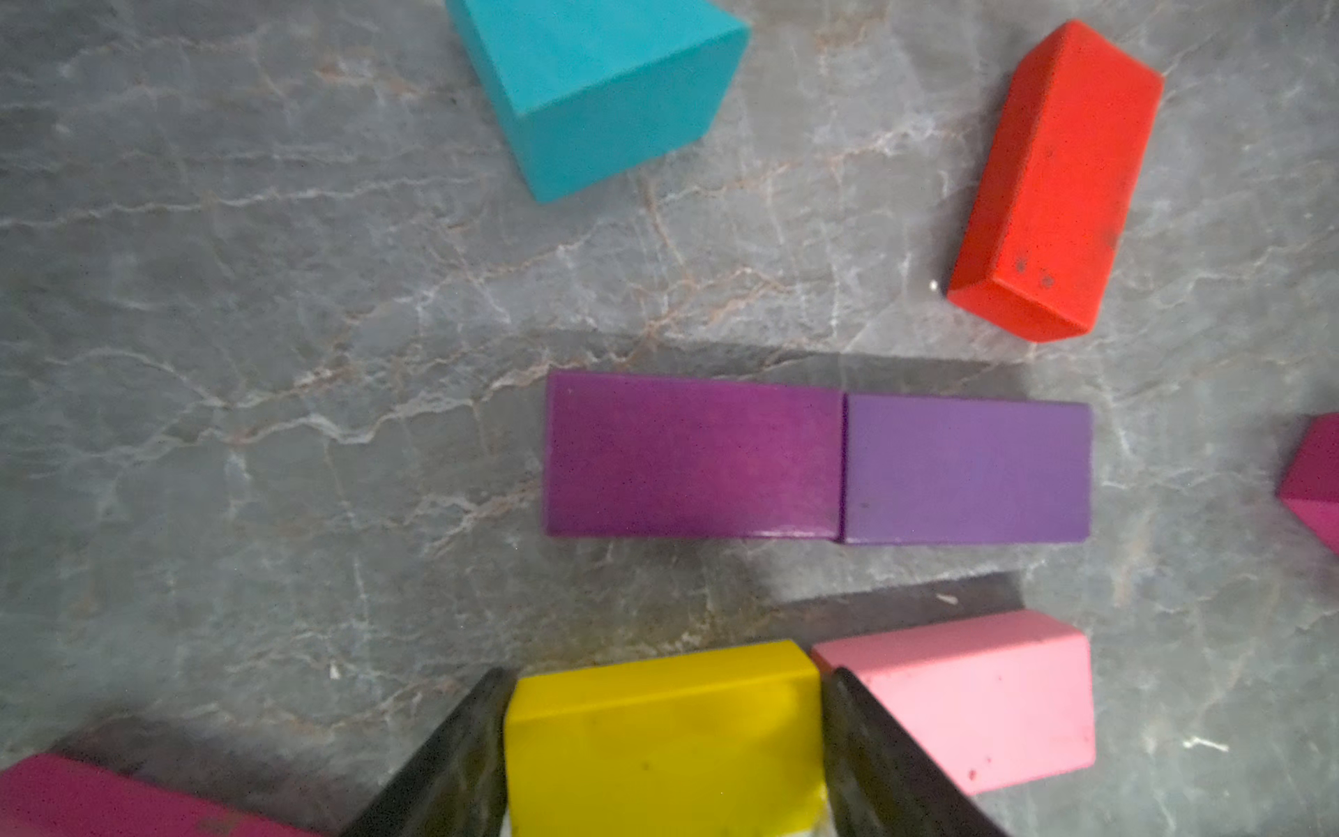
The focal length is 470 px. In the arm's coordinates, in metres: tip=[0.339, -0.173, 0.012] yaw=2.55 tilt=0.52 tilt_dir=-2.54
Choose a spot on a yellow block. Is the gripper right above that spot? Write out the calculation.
Yellow block: at (676, 745)
Where the gripper would land: (664, 688)
Offset right in the image ~ 0.001 m
Offset up in the image ~ -0.005 m
Image right, in the arm's axes = (cos(yaw), sin(yaw)) = (cos(2.55), sin(2.55)) = (-0.830, 0.558)
Image up, in the arm's axes = (-sin(yaw), cos(yaw)) = (-0.558, -0.830)
Move = offset right * image right + offset up * image up = 0.001 * (-0.830, 0.558) + (-0.005) * (-0.558, -0.830) = (0.002, 0.005) m
New position = tip + move = (0.339, -0.173) + (0.002, 0.005) = (0.341, -0.168) m
Distance to move = sqrt(0.002**2 + 0.005**2) = 0.005 m
Lined up (within 0.02 m)? 0.005 < 0.02, so yes
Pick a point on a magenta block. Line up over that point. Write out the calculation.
Magenta block: at (676, 457)
Where the gripper would land: (664, 688)
Offset right in the image ~ 0.002 m
Offset up in the image ~ 0.044 m
Image right, in the arm's axes = (cos(yaw), sin(yaw)) = (cos(2.55), sin(2.55)) = (-0.830, 0.558)
Image up, in the arm's axes = (-sin(yaw), cos(yaw)) = (-0.558, -0.830)
Move = offset right * image right + offset up * image up = 0.002 * (-0.830, 0.558) + 0.044 * (-0.558, -0.830) = (-0.026, -0.035) m
New position = tip + move = (0.339, -0.173) + (-0.026, -0.035) = (0.313, -0.208) m
Distance to move = sqrt((-0.026)**2 + (-0.035)**2) = 0.044 m
Already lined up (within 0.02 m)? 0.044 >= 0.02, so no
